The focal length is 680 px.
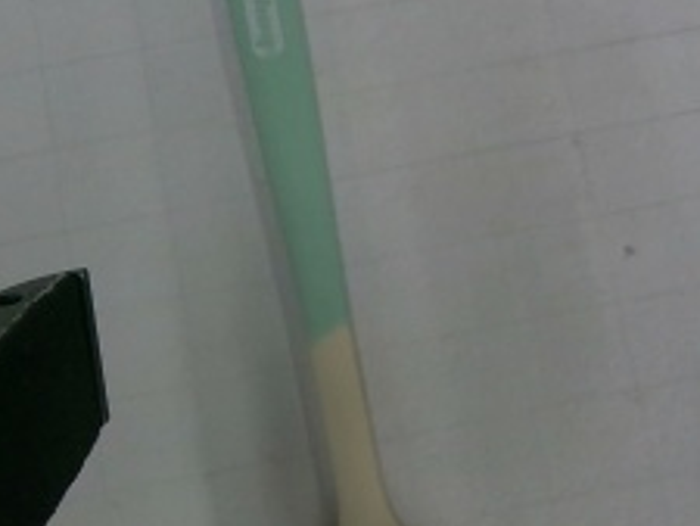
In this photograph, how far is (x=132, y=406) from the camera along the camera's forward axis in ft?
0.489

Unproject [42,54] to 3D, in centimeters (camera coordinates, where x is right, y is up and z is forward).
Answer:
(-7.2, 4.9, 15.8)

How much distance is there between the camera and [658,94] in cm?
15.6

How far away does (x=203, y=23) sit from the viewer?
6.25 inches

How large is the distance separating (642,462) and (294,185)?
3.86 inches

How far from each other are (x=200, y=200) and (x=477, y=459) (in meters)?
0.084

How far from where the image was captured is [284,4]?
159mm

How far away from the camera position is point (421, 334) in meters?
0.150

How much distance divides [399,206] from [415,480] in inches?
2.38

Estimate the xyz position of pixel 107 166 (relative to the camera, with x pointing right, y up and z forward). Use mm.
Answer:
(-56, 22, 155)

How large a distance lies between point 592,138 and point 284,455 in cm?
10.0

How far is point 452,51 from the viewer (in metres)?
0.158

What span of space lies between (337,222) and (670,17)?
92 mm

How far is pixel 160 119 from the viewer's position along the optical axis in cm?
15.6

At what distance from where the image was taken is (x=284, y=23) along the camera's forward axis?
158 mm

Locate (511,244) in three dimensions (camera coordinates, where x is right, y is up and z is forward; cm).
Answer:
(3.6, 0.4, 15.2)

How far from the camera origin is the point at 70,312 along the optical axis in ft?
0.288

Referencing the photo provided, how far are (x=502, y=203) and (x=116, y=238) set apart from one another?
0.288 feet
